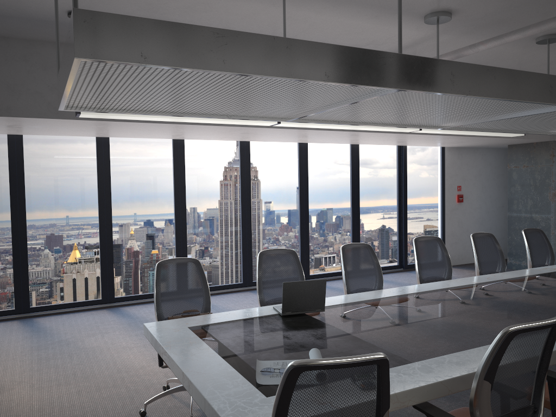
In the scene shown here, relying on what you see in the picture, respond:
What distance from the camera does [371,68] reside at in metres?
2.52

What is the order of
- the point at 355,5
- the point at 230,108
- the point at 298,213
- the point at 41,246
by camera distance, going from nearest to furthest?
the point at 230,108
the point at 355,5
the point at 41,246
the point at 298,213

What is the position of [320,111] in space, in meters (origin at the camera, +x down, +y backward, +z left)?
(-0.67, -3.35, -0.30)

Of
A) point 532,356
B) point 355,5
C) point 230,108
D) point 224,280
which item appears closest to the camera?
point 532,356

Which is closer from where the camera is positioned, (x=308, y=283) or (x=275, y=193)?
(x=308, y=283)

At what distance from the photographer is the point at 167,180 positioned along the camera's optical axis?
25.1ft

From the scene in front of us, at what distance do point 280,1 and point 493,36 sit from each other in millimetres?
2530

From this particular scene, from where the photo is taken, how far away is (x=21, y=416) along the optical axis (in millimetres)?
3811

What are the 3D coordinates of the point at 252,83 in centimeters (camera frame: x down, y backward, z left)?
(-65, -249, 13)

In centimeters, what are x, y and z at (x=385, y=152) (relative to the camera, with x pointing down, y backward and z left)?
(-112, -961, -214)

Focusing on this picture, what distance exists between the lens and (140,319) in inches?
259

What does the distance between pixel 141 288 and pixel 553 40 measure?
640 cm

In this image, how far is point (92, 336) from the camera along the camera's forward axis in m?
5.85

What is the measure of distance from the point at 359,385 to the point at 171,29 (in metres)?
1.66

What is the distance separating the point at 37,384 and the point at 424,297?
3626 mm

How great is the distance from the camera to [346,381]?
1873 mm

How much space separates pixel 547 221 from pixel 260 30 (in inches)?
280

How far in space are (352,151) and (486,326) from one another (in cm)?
610

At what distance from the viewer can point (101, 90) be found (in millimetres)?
2612

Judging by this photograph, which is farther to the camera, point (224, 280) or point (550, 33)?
point (224, 280)

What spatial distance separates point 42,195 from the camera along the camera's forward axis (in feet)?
22.5

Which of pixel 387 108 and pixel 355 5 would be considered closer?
pixel 387 108

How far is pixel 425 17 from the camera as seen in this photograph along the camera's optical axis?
14.7ft
